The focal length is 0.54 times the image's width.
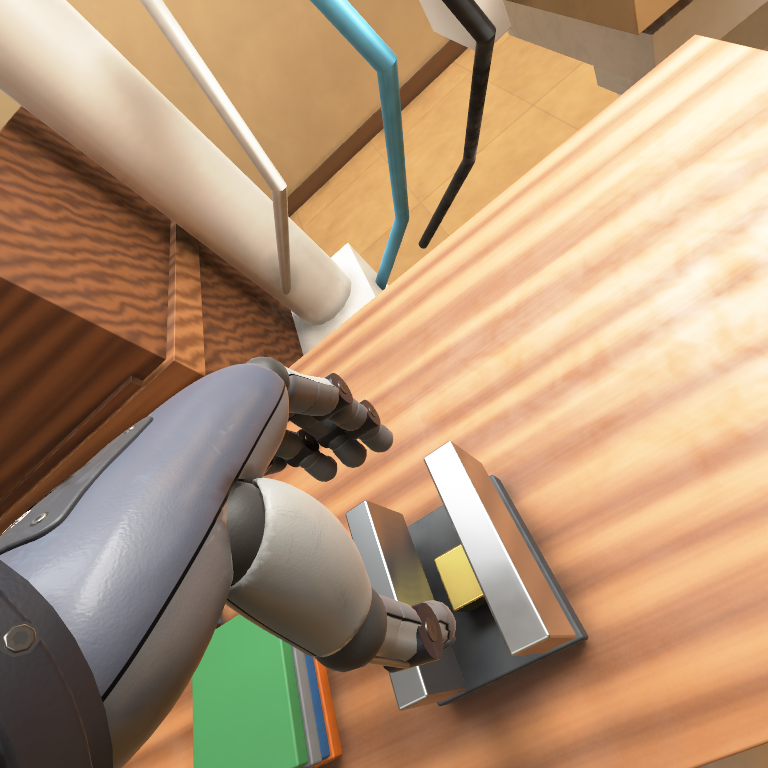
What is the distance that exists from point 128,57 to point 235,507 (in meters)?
2.658

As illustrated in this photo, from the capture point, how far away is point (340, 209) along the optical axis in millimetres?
2371

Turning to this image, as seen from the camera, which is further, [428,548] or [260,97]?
[260,97]

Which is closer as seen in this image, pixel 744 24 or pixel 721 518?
pixel 721 518

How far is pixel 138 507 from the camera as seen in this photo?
7.6 centimetres

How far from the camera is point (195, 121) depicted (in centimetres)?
220.7

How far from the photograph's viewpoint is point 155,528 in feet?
0.245

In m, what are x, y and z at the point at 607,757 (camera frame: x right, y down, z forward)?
(0.139, 0.233, 0.268)

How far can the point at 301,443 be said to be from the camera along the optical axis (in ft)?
0.682

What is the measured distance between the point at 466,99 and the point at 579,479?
233.3 centimetres

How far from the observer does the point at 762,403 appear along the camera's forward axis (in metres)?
0.300

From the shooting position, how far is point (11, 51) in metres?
0.635

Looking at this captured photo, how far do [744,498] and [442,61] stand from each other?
2.753 metres

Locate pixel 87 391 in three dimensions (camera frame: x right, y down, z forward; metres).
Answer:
(-0.479, 0.012, 0.695)

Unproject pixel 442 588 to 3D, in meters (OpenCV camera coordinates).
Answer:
(0.047, 0.166, 0.349)

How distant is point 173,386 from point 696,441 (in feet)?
2.314

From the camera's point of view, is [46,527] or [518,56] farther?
[518,56]

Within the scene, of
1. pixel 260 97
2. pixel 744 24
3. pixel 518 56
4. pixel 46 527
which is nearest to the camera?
pixel 46 527

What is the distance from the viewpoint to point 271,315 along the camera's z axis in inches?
45.67

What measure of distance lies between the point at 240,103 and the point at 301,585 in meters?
2.684

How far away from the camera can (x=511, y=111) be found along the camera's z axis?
74.33 inches

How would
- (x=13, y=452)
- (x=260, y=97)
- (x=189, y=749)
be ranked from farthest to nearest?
(x=260, y=97) → (x=13, y=452) → (x=189, y=749)

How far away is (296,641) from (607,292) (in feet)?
1.324
